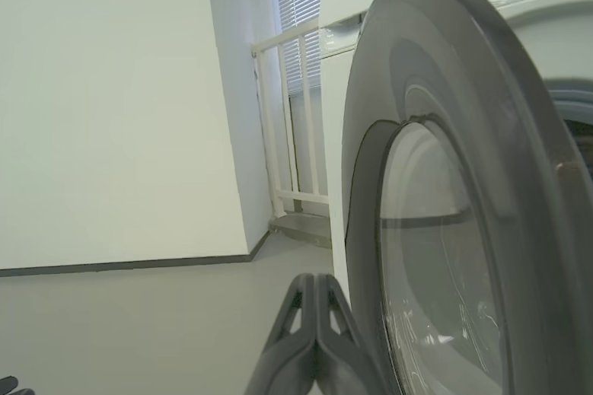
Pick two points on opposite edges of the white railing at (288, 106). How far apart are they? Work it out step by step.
Physical size ~ 81.3 cm
Edges: (284, 31), (294, 200)
Size in the image = sqrt((294 - 284)**2 + (200 - 31)**2) = 169 px
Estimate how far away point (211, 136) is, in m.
1.53
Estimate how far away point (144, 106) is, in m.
1.49
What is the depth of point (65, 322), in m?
1.30
